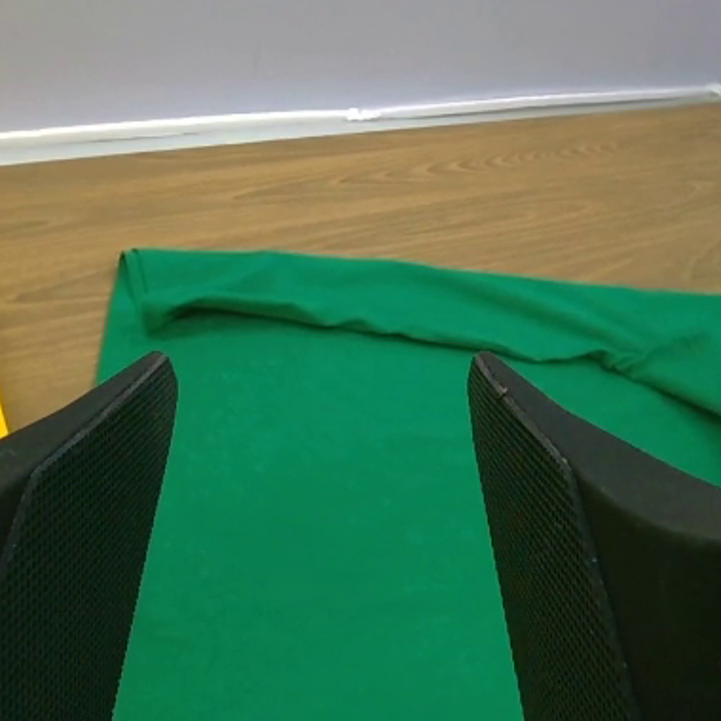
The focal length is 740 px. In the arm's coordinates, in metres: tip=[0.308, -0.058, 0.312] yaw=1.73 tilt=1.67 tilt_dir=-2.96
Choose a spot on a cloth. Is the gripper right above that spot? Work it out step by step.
Cloth: at (319, 583)
Where the gripper would land: below the picture
Error right in the picture: about 0.045 m
Error up in the picture: about 0.081 m
Picture right, in the arm's axes = (cos(yaw), sin(yaw)) = (cos(1.73), sin(1.73)) = (-0.159, 0.987)
Picture up, in the arm's axes = (-sin(yaw), cos(yaw)) = (-0.987, -0.159)
Move = error right * picture right + error up * picture up = 0.045 * (-0.159, 0.987) + 0.081 * (-0.987, -0.159) = (-0.087, 0.032) m
Goal = tip + move = (0.308, -0.058) + (-0.087, 0.032) = (0.221, -0.026) m
Distance to move = sqrt((-0.087)^2 + 0.032^2) = 0.093 m
Lined up (within 0.02 m)? 0.093 >= 0.02, so no
